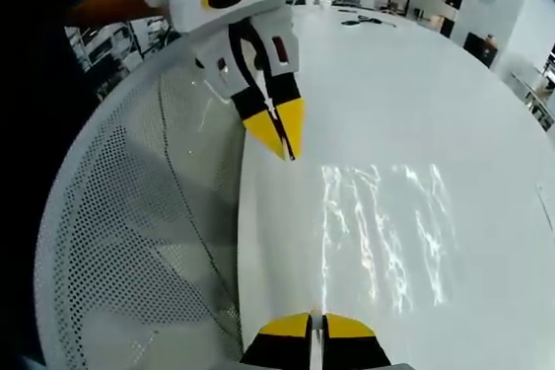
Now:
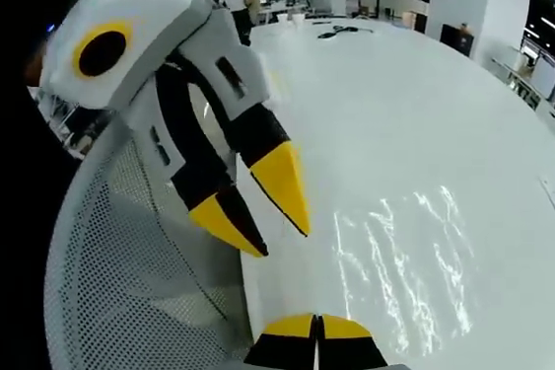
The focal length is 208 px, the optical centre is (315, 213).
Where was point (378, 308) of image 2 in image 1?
[353, 258]
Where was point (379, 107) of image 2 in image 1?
[386, 90]
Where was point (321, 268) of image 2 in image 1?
[306, 212]
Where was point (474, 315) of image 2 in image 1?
[449, 289]
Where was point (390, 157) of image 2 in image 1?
[387, 132]
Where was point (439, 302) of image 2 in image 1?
[414, 266]
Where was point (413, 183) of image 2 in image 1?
[404, 156]
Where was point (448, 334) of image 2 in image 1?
[420, 301]
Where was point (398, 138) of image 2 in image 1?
[398, 118]
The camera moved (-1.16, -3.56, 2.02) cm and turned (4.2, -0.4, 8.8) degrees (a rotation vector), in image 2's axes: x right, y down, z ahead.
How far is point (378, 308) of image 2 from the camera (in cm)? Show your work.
In image 1: (353, 258)
Lens distortion: too large to triangulate
Depth by eye ≈ 16.4 cm
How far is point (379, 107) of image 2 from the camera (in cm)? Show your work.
In image 1: (386, 90)
Lens distortion: too large to triangulate
Depth by eye ≈ 31.0 cm
